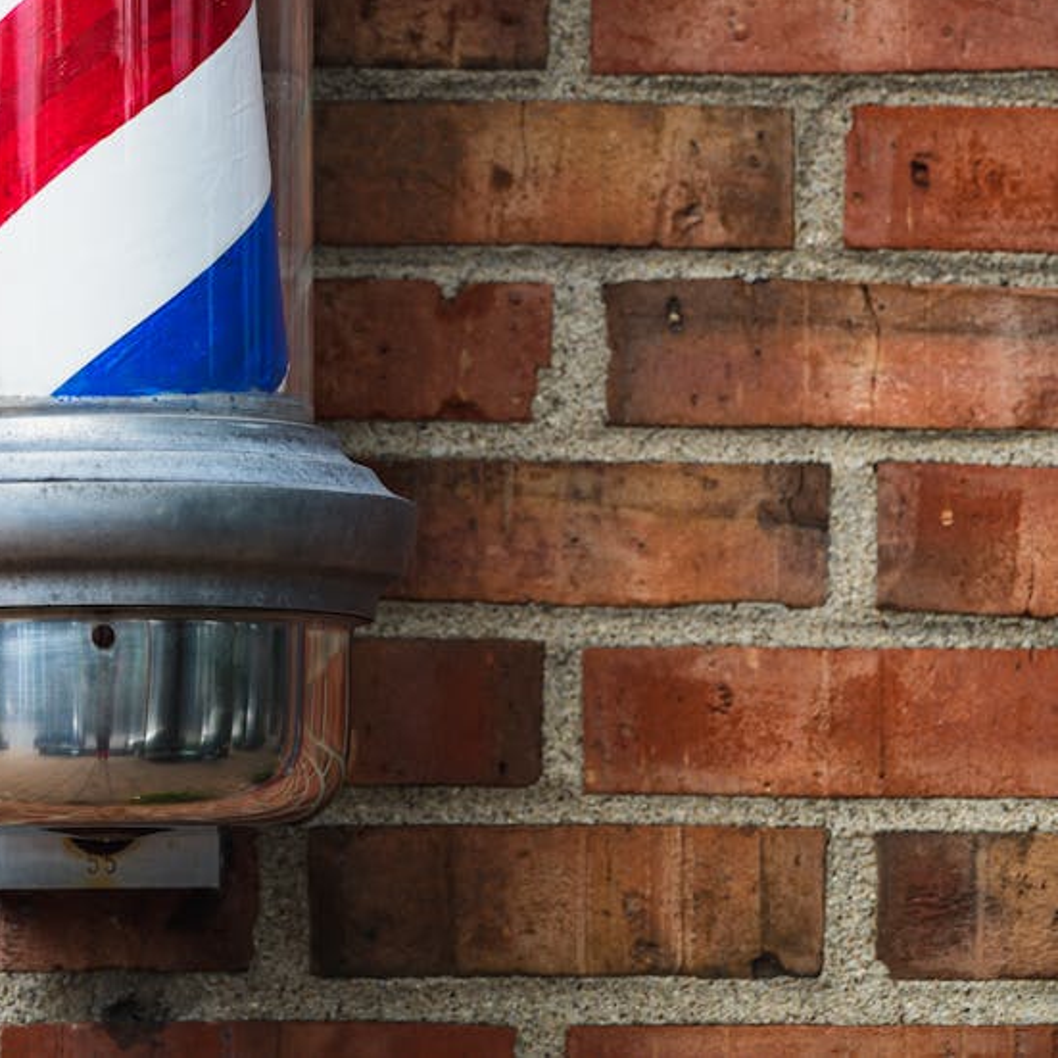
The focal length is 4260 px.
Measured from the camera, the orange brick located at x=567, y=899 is 169 cm away.
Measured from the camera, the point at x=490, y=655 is 170 cm away.
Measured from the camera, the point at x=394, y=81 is 172 cm away.
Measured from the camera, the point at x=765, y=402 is 171 cm away.
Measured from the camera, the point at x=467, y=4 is 172 cm away.
